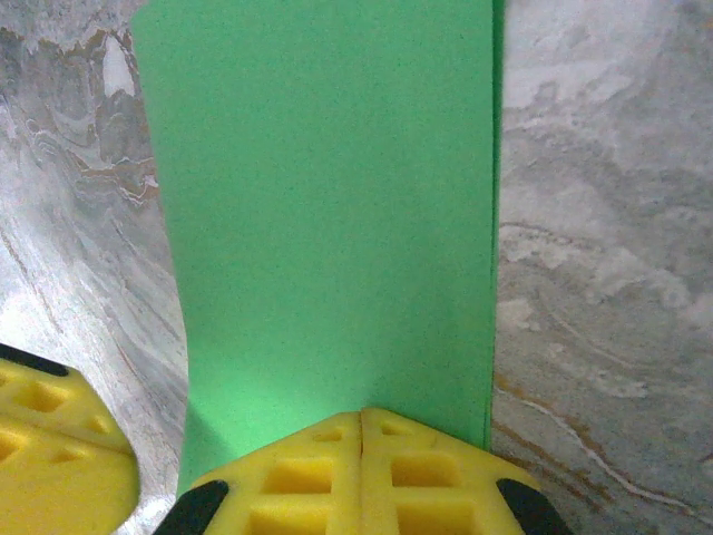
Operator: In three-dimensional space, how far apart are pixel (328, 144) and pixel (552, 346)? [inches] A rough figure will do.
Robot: 2 inches.
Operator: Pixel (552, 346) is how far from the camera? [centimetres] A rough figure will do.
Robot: 7 centimetres.
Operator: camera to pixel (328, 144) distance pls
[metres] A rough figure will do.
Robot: 0.08 metres.
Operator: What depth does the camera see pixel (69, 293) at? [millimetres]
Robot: 214 millimetres.
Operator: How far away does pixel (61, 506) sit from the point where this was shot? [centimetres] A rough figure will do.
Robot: 9 centimetres.
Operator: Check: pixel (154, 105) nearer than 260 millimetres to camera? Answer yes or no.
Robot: Yes.
